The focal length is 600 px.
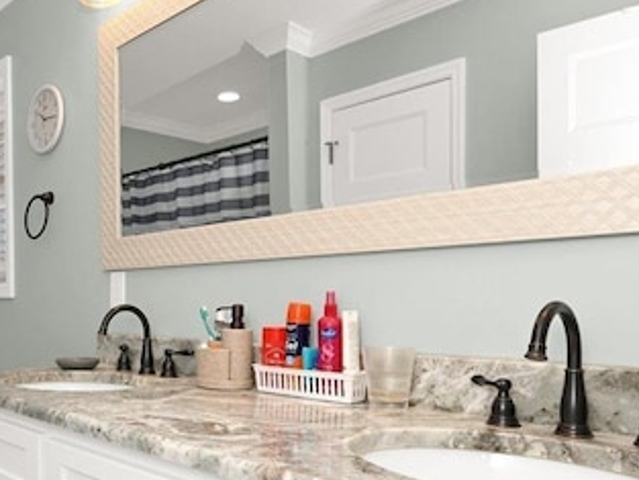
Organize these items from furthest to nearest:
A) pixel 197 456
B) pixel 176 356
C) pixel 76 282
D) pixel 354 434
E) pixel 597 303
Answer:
pixel 76 282 > pixel 176 356 > pixel 597 303 > pixel 354 434 > pixel 197 456

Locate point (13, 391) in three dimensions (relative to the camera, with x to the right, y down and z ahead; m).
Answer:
(-0.69, 0.34, 1.24)

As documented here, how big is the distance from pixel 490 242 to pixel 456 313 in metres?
0.15

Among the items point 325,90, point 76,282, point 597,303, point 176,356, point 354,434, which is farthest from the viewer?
point 76,282

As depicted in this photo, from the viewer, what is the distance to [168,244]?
5.67 feet

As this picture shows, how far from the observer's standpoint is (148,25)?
1821 mm

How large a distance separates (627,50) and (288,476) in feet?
2.74

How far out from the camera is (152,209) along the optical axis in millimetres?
1791

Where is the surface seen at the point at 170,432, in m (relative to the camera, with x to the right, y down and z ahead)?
(-0.23, 0.29, 0.87)

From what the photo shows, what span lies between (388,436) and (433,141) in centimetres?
59

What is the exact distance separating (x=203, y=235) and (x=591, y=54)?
95cm

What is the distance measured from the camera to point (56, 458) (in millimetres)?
1037

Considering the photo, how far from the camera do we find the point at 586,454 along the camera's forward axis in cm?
92

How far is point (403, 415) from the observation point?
111 cm

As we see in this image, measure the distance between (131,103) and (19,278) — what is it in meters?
0.99

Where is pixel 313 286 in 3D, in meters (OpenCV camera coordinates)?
(-0.02, 0.11, 1.43)

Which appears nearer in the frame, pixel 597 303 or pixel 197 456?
pixel 197 456

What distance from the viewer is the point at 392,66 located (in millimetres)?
1320

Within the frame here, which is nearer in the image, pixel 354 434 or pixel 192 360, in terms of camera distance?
pixel 354 434

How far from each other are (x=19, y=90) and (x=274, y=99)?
1.46 metres

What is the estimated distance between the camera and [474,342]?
47.2 inches

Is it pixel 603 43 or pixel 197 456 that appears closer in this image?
pixel 197 456

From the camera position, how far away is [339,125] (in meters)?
1.38
